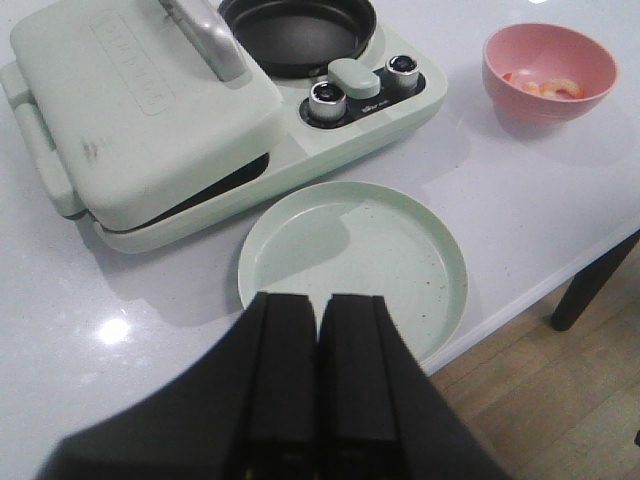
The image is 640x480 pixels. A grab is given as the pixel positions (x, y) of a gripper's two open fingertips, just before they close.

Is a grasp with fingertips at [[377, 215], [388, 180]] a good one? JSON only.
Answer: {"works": true}

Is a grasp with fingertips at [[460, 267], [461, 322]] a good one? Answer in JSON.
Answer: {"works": false, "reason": "too_narrow"}

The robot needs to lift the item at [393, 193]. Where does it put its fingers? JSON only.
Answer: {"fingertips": [[436, 270], [478, 276]]}

